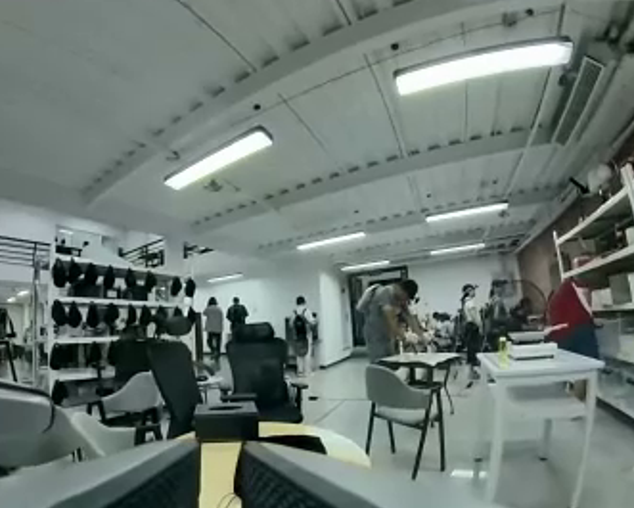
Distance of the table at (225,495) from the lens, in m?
approx. 0.456 meters

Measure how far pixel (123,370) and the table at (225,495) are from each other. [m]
approx. 2.422 meters

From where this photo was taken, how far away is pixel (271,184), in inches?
approx. 148.8 inches

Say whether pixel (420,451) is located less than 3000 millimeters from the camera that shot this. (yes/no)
yes

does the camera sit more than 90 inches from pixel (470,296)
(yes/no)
yes

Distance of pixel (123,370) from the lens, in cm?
approx. 215.3 centimeters

